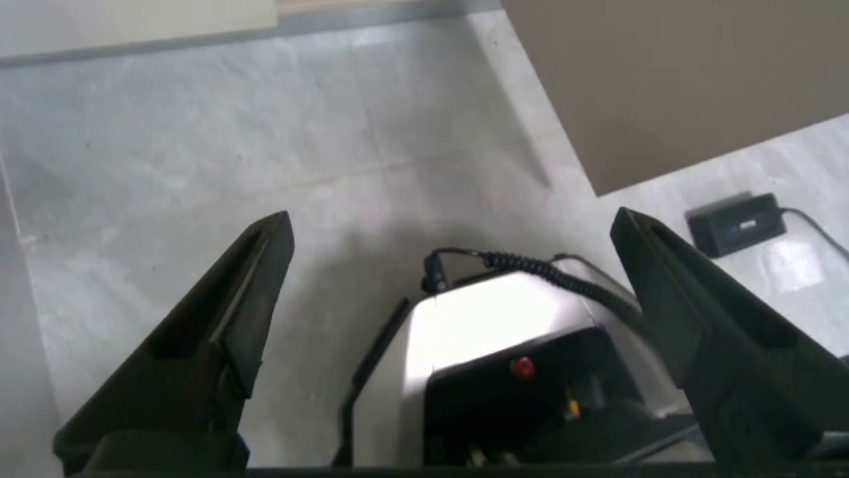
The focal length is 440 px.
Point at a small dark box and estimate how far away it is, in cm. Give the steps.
Pixel: (736, 218)
Edges: (693, 237), (781, 208)
Apparent span = √((781 - 693)² + (237 - 208)²) = 93 px
Actual span ≈ 19.9 cm
Distance from the camera = focal length · actual span / apparent span = 440 · 19.9 / 93 = 94.2 cm
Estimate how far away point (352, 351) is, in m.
0.746
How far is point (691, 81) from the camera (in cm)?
51.5
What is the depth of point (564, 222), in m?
0.868
